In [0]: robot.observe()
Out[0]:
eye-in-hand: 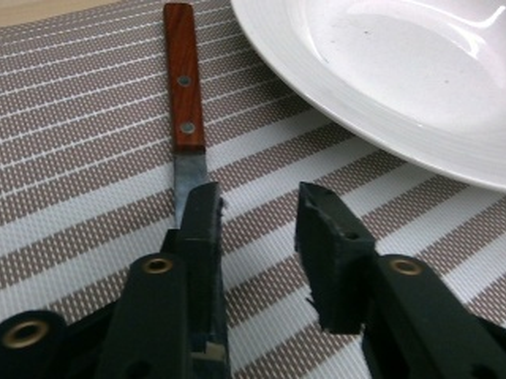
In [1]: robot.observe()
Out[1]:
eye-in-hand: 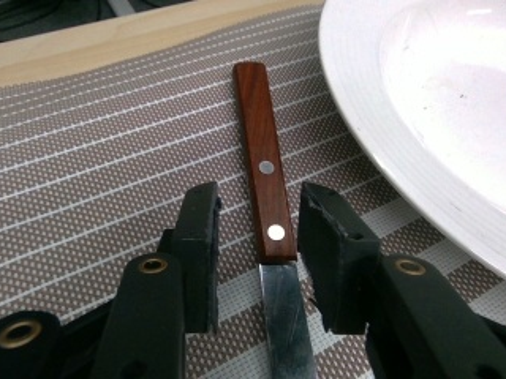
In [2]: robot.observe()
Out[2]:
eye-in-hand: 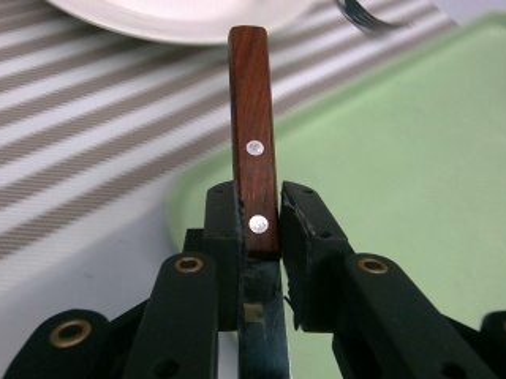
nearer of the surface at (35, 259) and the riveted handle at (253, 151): The riveted handle at (253, 151).
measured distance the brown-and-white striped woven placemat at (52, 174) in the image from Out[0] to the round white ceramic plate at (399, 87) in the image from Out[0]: 0.163 metres.
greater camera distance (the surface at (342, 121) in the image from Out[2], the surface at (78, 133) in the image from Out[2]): The surface at (342, 121) in the image from Out[2].
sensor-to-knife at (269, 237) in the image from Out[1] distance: 0.114 metres.
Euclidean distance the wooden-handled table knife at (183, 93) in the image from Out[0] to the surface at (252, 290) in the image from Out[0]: 0.087 metres.
